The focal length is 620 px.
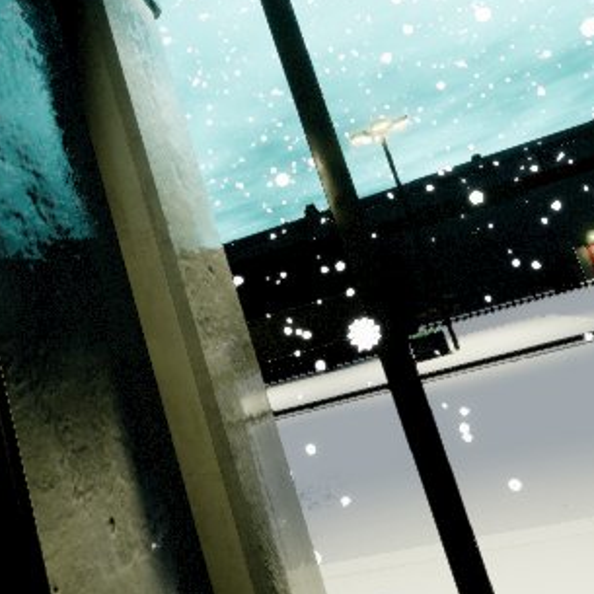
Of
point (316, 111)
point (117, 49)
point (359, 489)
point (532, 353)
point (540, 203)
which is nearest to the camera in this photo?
point (117, 49)

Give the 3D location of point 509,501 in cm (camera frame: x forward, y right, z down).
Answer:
(951, 278, 273)

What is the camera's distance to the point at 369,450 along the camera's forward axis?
1469 cm

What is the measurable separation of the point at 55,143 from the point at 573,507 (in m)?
8.43

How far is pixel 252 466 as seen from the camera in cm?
275

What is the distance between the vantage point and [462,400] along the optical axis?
17.8 metres

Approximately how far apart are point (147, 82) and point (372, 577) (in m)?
6.20

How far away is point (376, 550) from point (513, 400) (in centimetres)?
831

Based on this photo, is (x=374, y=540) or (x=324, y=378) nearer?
(x=374, y=540)

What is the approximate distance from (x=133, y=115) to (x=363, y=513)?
9.11 meters

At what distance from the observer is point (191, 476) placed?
8.19 ft

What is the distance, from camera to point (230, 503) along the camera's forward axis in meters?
2.48

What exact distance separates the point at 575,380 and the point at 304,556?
48.6ft

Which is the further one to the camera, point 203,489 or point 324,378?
point 324,378

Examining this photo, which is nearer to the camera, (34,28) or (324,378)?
(34,28)

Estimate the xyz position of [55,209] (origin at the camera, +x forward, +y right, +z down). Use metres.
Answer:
(2.05, -0.85, -0.31)

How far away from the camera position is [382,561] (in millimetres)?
7613

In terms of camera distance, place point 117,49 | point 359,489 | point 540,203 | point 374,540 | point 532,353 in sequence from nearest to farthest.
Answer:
point 117,49 < point 374,540 < point 359,489 < point 532,353 < point 540,203

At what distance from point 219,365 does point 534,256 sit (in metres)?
50.3

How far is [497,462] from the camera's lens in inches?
451

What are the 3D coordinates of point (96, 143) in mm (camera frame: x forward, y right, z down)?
(2542, -873, -669)

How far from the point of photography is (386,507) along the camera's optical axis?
1053cm

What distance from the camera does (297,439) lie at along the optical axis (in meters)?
18.4
